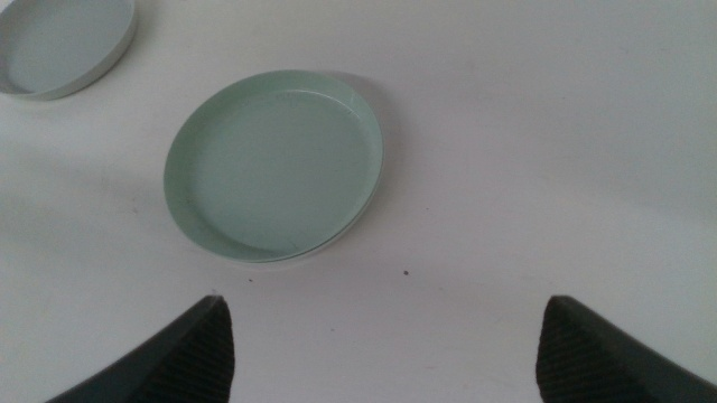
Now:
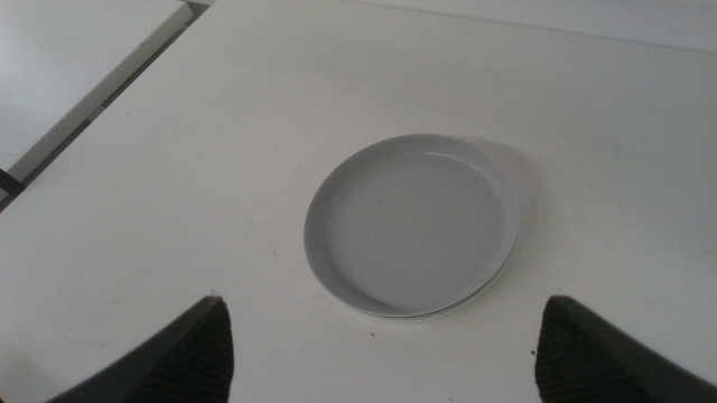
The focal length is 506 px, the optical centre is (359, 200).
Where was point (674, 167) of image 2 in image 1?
[521, 84]
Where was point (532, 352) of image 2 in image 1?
[404, 273]
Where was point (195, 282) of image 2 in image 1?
[48, 254]
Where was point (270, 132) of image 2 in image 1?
[116, 80]
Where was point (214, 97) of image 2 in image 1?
[45, 45]
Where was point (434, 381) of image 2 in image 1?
[314, 316]
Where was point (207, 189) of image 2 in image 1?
[49, 150]
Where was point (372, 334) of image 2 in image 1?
[249, 280]
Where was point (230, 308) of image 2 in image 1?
[91, 276]
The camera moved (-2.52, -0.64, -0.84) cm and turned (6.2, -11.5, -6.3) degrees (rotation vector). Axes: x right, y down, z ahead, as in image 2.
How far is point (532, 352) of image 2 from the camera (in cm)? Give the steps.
In image 1: (404, 273)
Lens distortion: small
Without the rotation = (404, 273) rotated by (-6.2, 11.5, 6.3) degrees = (500, 345)
Parallax in x = 500 - 532 = -32 px
Pixels from centre = 500 - 359 = 141 px
Depth = (focal length * move right - pixels from centre * move ahead) / parallax = (506 * (-2.52) - 141 * (-0.84)) / (-32) = (-1275.12 - (-118.44)) / (-32) = -1156.68 / (-32) = 36.1 cm
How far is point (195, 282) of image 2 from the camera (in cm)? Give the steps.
In image 1: (48, 254)
Lens distortion: small
Without the rotation = (48, 254) rotated by (-6.2, 11.5, 6.3) degrees = (165, 276)
Parallax in x = 165 - 195 = -30 px
Pixels from centre = 165 - 359 = -194 px
Depth = (focal length * move right - pixels from centre * move ahead) / parallax = (506 * (-2.52) - (-194) * (-0.84)) / (-30) = (-1275.12 - 162.96) / (-30) = -1438.08 / (-30) = 47.9 cm
